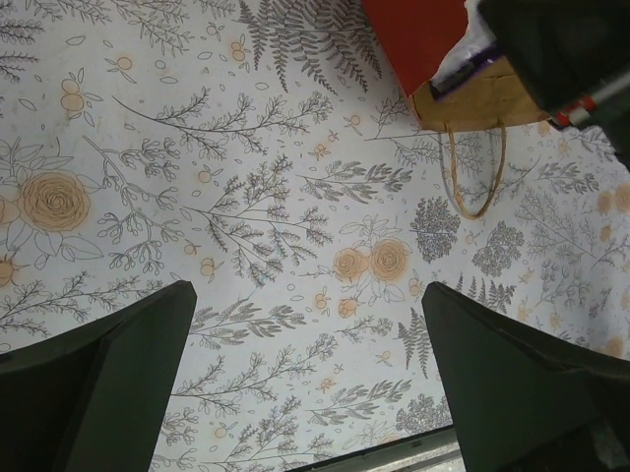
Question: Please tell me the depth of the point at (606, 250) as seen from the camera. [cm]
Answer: 48.0cm

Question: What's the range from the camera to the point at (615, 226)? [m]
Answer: 0.482m

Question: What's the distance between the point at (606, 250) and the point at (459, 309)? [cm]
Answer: 48.7cm

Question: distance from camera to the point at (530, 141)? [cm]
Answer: 40.7cm

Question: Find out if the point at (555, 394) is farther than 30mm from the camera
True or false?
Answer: True

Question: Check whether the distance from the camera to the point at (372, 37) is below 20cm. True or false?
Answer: False

